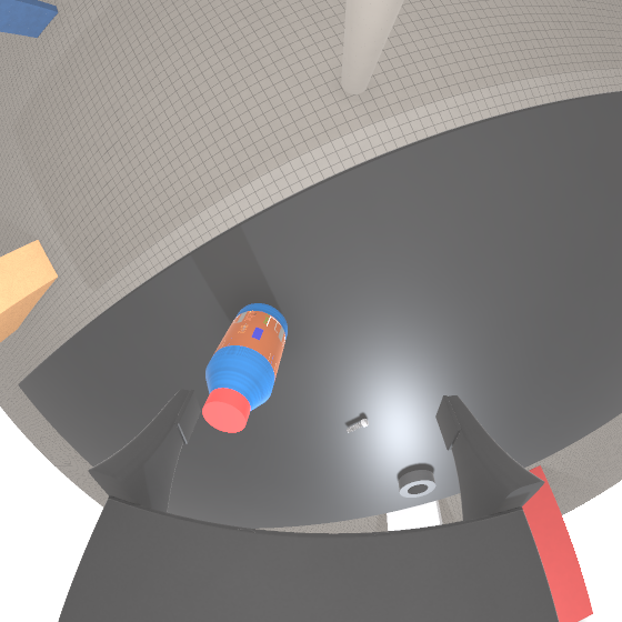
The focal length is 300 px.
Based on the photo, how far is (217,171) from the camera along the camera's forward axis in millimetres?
983

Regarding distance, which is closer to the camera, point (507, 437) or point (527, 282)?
point (527, 282)

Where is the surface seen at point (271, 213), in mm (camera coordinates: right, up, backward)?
(-32, 78, -232)

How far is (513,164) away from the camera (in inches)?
7.52

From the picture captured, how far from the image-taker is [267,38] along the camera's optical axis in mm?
735

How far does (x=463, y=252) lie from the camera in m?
0.232

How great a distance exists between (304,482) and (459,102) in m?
1.194

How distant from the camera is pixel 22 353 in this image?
5.255 ft

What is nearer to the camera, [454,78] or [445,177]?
[445,177]

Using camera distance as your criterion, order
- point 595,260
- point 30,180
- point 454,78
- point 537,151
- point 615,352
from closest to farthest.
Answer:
point 537,151 < point 595,260 < point 615,352 < point 454,78 < point 30,180

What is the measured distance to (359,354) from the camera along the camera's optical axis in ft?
0.946

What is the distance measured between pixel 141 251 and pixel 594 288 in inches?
55.93

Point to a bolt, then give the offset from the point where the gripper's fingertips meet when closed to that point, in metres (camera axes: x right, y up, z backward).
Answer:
[358,425], offset (0.052, -0.093, -0.207)

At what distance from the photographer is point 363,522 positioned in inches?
84.53

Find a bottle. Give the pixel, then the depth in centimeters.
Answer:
(244,367), 19.6 centimeters

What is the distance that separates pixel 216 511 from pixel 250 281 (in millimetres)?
524

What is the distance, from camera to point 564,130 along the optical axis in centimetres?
16.5

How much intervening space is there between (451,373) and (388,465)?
0.177 m

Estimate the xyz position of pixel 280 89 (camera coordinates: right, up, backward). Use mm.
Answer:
(-105, 760, -832)
